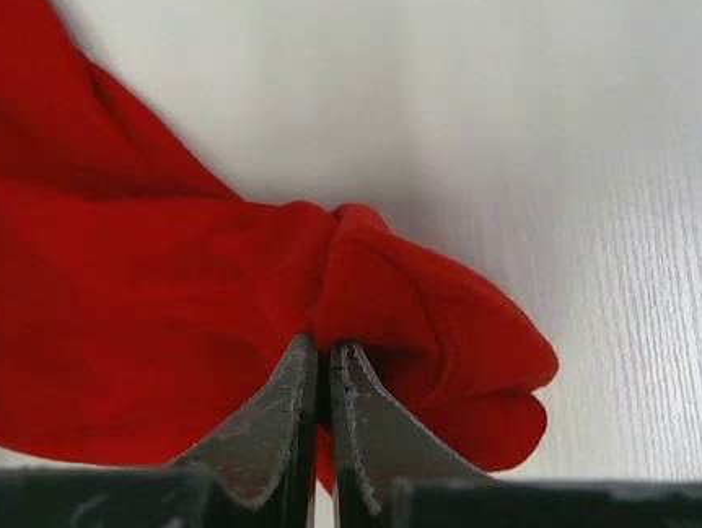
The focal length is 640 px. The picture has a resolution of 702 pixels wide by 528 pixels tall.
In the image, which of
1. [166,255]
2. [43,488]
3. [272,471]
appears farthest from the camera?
[166,255]

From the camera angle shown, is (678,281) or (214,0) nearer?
(678,281)

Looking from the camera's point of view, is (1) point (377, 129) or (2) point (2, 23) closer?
(1) point (377, 129)

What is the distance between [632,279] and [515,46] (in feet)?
0.367

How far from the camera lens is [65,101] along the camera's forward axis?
0.326 meters

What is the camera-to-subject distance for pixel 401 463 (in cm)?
7.7

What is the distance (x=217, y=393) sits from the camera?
0.317 meters

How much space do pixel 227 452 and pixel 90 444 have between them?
29.2cm

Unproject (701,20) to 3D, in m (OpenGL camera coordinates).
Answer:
(0.142, 0.099, -0.258)

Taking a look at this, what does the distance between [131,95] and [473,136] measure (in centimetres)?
17.2

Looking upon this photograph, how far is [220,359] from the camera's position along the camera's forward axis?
316 millimetres

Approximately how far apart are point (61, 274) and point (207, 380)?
0.313 feet

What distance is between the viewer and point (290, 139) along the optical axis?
30.5cm

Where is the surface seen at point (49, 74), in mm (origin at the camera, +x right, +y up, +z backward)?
(-158, 99, -329)

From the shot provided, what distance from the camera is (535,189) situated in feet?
0.912

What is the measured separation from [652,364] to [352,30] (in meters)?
0.198

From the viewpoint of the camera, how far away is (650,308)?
269mm

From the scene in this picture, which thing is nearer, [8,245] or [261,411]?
[261,411]

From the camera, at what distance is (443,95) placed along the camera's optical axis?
28.5cm

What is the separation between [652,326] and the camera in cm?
26.9

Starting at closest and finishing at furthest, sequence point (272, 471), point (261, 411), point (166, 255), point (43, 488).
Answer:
point (43, 488)
point (272, 471)
point (261, 411)
point (166, 255)

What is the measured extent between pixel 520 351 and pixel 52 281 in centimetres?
25.7

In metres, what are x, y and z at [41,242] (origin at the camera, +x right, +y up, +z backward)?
(-0.156, 0.011, -0.318)
